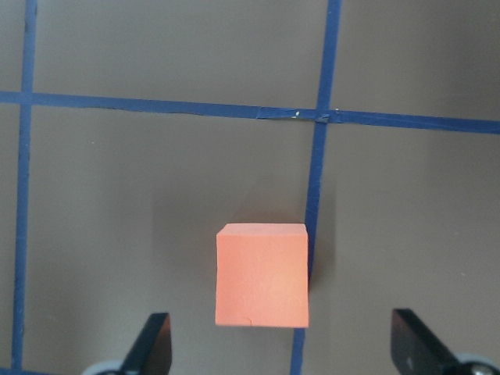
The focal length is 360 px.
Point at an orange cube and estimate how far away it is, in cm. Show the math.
Position in the image: (261, 257)
Endpoints: (217, 275), (307, 275)
Span in pixels = 307 − 217 = 90 px
Physical span ≈ 5.7 cm
Depth = focal length × physical span / span in pixels = 360 × 5.7 / 90 = 22.8 cm
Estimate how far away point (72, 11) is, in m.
0.29
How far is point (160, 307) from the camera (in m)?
0.30
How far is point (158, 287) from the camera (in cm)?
29.8
